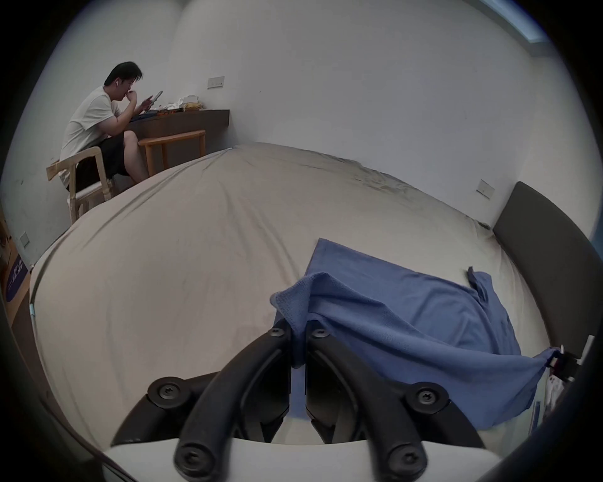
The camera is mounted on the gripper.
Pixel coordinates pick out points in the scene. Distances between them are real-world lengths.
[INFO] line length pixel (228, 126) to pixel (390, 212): 134 cm.
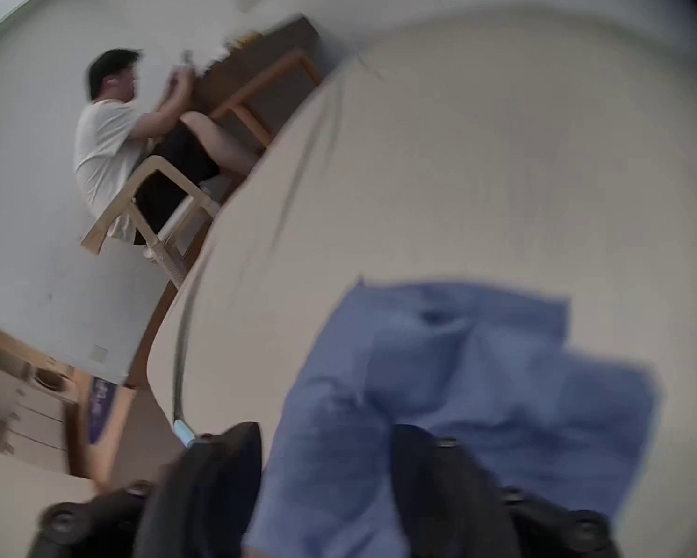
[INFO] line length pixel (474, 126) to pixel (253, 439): 36 cm.
